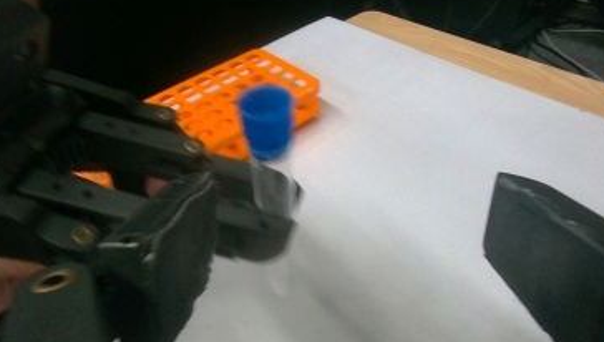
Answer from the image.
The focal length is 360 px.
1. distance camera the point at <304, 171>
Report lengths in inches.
It's 13.9 in away.
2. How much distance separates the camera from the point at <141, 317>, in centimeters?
Depth: 6.4 cm.
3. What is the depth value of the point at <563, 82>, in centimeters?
I'd estimate 42.2 cm.
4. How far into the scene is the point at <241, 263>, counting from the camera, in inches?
About 11.5 in from the camera.
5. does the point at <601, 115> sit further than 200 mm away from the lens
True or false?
true
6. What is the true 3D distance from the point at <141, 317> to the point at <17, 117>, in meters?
That's roughly 0.117 m.
